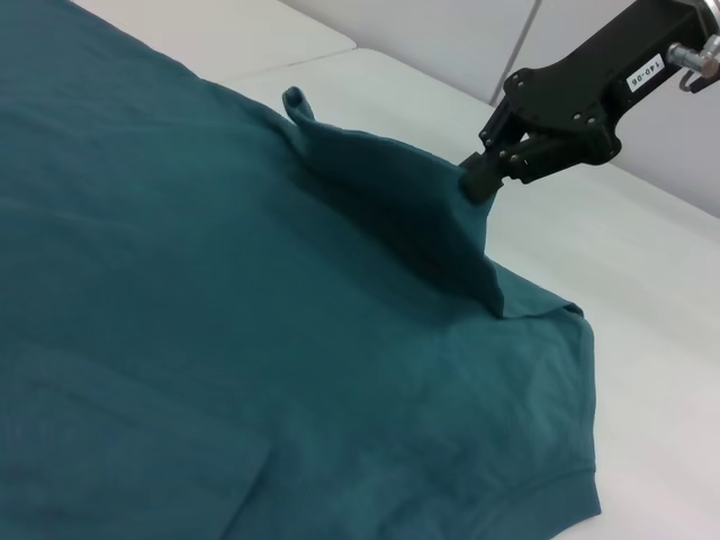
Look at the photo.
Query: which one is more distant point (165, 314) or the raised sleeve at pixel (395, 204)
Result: The raised sleeve at pixel (395, 204).
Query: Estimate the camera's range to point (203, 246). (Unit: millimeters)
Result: 418 mm.
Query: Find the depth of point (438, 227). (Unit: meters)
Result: 0.464 m.
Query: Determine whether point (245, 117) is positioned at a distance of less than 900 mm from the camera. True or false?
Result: True.
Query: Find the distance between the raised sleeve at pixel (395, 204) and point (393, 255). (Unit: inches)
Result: 1.5 in.
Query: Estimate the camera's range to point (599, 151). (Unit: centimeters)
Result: 40.0 cm.
